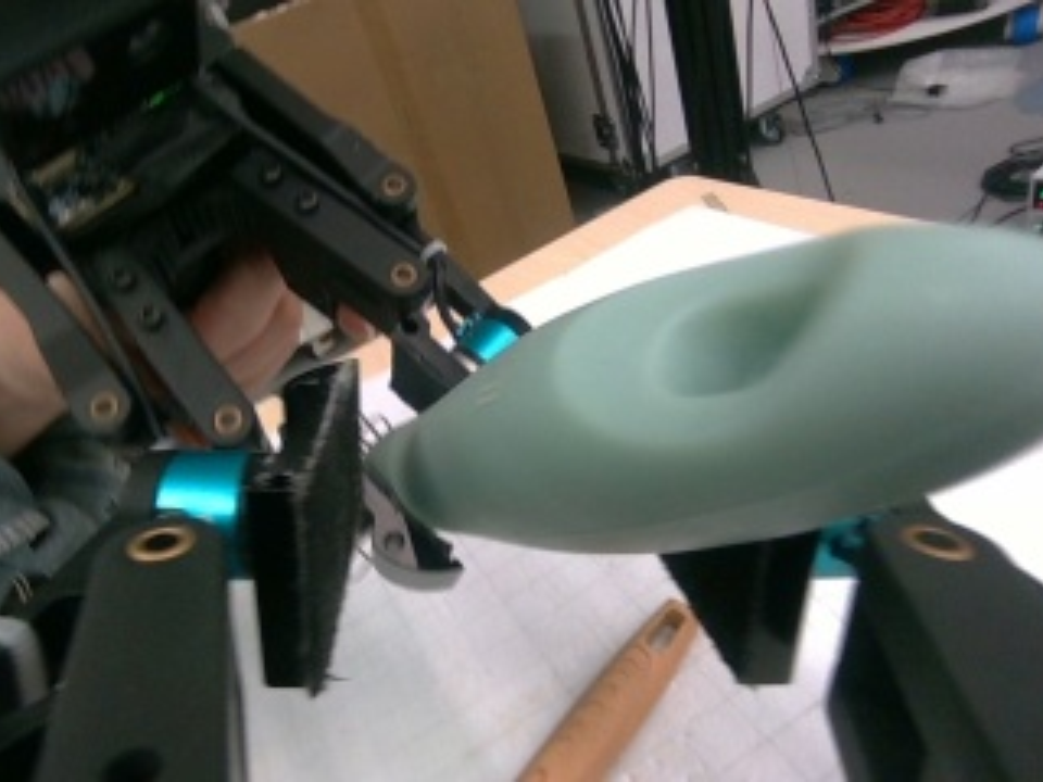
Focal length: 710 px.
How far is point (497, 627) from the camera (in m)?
0.332
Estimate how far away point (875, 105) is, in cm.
219.3
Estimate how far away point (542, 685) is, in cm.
29.9
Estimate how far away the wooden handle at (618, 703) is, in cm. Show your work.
True span ≈ 2.1 cm
Edge pixels: (593, 685), (642, 722)
Span in the image = sqrt((642 - 593)^2 + (722 - 685)^2) = 61 px
Distance from the camera = focal length * true span / span in the image = 710 * 2.1 / 61 = 24.4 cm
